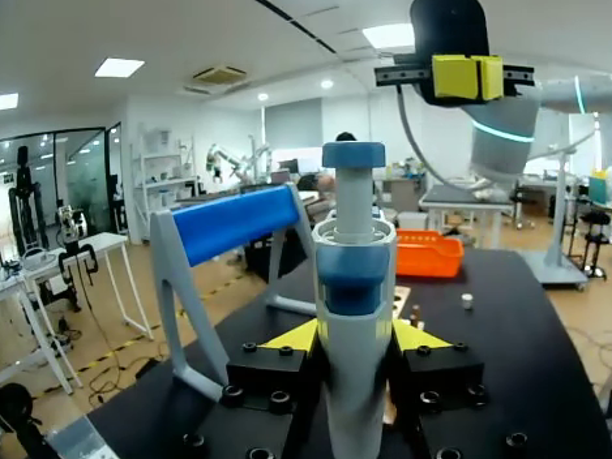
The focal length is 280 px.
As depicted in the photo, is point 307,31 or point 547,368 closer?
point 547,368

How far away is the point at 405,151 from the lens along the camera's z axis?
5.09 metres

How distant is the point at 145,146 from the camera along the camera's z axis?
13.513 feet

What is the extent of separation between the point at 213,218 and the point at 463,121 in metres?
5.54

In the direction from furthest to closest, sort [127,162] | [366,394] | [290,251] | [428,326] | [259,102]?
[259,102] > [127,162] > [290,251] > [428,326] > [366,394]

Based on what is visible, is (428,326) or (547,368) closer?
(547,368)

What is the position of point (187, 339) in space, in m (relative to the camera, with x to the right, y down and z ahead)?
(-0.846, 0.759, 1.696)

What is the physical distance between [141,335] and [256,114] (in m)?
6.07

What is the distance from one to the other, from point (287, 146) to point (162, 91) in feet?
10.41

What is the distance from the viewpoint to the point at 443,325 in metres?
0.46

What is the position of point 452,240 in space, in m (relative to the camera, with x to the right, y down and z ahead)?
(0.418, 0.036, 0.719)

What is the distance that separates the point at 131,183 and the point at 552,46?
671.6cm

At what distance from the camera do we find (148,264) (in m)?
3.29

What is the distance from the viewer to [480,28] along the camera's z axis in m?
0.15

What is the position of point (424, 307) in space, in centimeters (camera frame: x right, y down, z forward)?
(24.5, 16.8, 53.1)

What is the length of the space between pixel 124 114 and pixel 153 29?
2456 millimetres

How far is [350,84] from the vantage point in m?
4.67

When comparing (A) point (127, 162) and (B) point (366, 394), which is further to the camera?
(A) point (127, 162)

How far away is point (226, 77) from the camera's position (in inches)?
154.26

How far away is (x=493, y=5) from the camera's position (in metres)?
1.51

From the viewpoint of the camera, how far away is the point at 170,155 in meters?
4.44

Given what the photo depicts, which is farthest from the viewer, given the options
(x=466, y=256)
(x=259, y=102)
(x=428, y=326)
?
(x=259, y=102)

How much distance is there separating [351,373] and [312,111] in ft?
20.76
